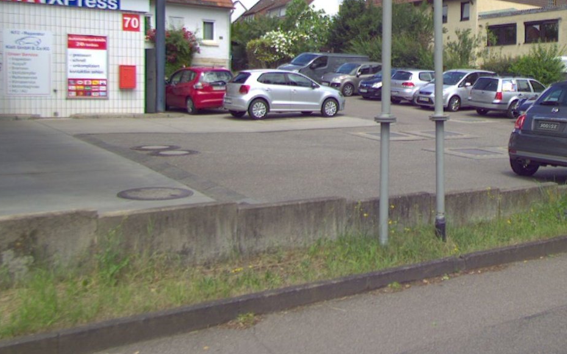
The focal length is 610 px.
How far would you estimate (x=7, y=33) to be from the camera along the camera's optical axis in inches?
677

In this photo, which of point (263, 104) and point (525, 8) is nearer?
point (263, 104)

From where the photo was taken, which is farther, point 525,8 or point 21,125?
point 525,8

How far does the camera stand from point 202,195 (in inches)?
245

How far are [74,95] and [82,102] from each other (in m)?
0.29

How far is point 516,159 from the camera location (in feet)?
29.0

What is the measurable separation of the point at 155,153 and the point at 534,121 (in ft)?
18.2

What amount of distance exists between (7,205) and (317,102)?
13838mm

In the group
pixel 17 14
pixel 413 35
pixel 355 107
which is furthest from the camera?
pixel 413 35

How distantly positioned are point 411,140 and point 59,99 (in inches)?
404

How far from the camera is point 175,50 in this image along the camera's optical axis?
35.0 m

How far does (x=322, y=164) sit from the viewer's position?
8.67m

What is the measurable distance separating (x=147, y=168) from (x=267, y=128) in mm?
7186

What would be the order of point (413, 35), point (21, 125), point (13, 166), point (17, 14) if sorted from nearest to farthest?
1. point (13, 166)
2. point (21, 125)
3. point (17, 14)
4. point (413, 35)

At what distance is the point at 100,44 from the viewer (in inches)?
720

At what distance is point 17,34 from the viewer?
17.3 metres

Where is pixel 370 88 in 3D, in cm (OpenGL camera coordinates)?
(391, 383, -2686)

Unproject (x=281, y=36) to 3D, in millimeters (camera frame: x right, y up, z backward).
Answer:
(-111, 7956, -35515)

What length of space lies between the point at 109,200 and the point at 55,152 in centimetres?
381

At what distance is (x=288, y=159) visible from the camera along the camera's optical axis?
8.93 meters

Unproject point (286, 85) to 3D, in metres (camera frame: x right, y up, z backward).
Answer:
(0.10, 2.63, -18.15)

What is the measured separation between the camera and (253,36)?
3874cm
